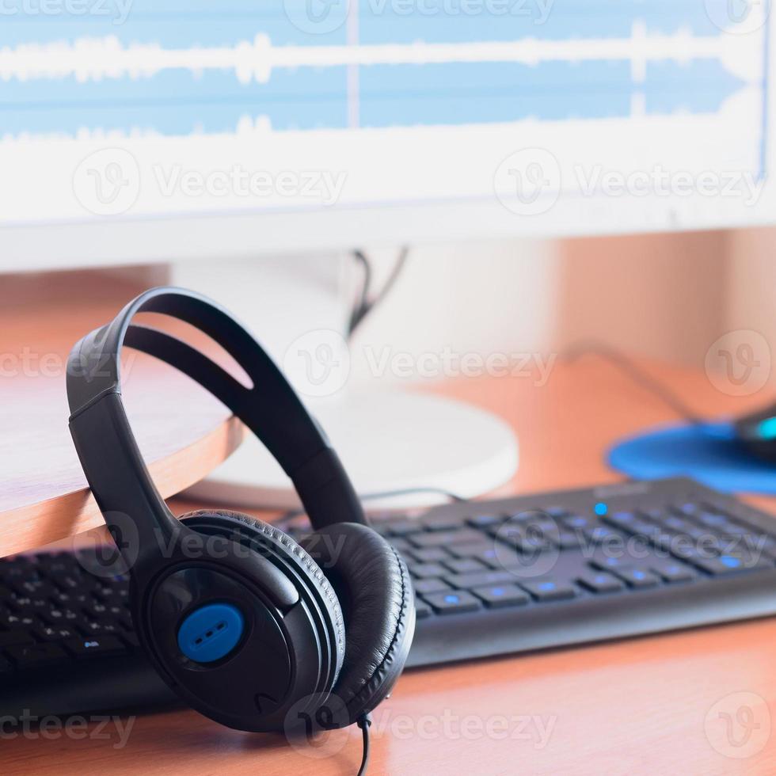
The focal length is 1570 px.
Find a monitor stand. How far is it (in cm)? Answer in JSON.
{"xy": [355, 412], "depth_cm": 106.3}
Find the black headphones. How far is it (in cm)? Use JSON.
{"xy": [241, 563], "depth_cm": 58.7}
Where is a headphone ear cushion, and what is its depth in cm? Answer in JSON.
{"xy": [367, 610], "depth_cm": 63.3}
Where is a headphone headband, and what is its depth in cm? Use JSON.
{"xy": [243, 401], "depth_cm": 71.2}
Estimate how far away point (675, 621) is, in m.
0.740
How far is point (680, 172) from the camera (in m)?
0.988
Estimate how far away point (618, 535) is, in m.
0.807
